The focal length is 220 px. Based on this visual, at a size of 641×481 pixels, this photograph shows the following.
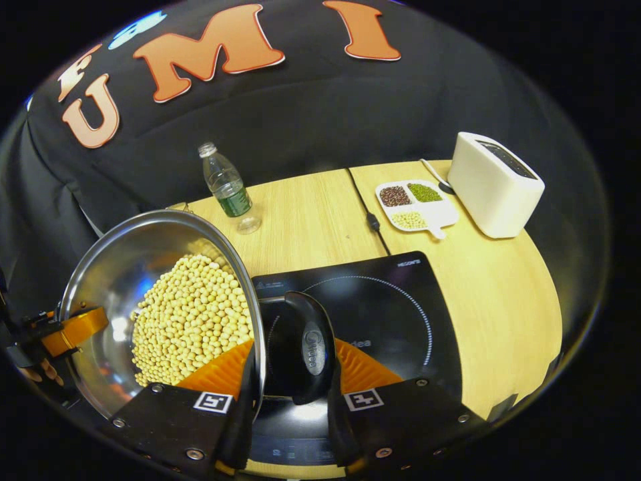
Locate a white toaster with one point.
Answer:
(494, 190)

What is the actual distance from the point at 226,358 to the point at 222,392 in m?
0.036

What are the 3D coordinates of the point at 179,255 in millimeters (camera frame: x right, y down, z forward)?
(-144, 17, 184)

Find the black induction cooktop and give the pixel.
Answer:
(391, 300)

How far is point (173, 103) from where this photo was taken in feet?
1.023

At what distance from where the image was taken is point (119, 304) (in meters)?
0.152

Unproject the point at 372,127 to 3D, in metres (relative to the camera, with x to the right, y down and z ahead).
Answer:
(0.145, -0.326, 0.465)

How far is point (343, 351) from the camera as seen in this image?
4.40 inches

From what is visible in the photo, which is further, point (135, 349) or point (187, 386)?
point (135, 349)

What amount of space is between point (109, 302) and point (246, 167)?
50.7 cm

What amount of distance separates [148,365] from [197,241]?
158 millimetres

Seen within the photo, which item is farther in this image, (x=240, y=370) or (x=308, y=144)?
(x=308, y=144)

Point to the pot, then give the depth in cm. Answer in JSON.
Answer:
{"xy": [124, 273], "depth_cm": 16.0}

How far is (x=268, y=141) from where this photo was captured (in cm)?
48.0

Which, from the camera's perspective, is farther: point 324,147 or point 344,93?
point 324,147

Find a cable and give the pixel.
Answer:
[364, 206]

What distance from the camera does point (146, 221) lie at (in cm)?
15.2

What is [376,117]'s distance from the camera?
17.26 inches

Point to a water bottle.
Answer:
[227,184]

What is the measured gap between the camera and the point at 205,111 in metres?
0.365

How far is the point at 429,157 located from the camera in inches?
21.15

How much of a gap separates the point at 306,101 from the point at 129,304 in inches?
21.41
